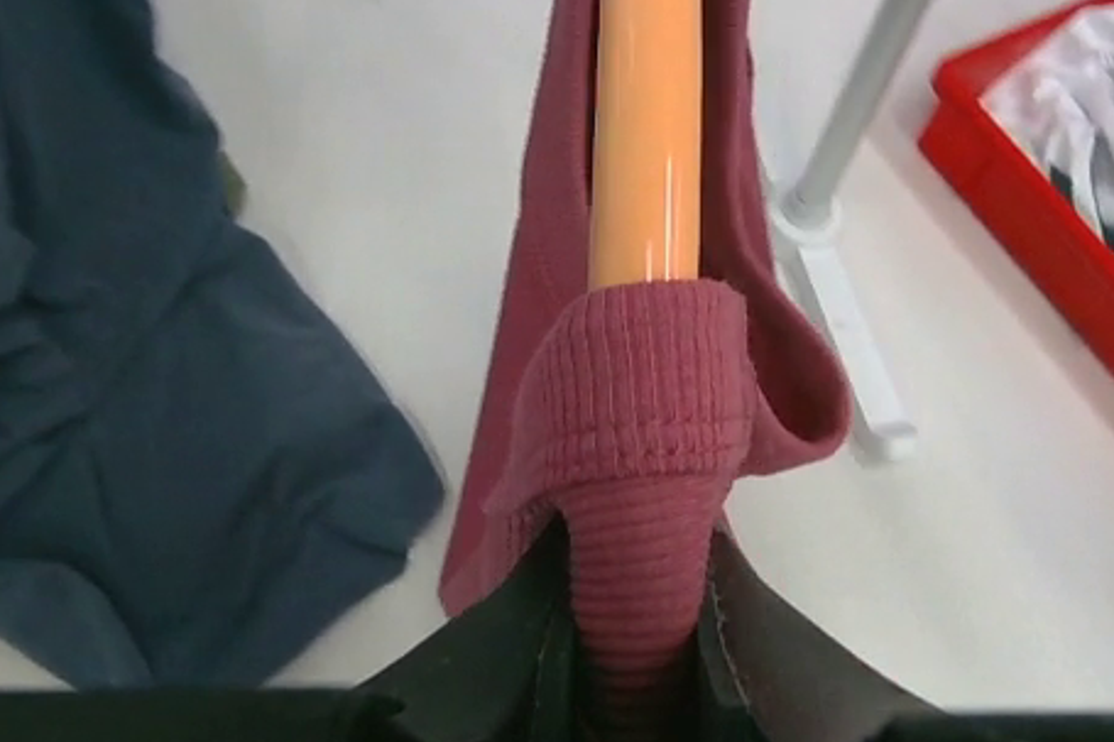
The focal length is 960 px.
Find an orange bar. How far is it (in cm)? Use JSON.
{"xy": [650, 11], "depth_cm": 10.9}
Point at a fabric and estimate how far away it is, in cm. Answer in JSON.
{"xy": [645, 395], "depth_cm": 9.8}
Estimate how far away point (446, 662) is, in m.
0.085
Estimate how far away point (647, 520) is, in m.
0.098
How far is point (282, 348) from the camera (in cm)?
54.2
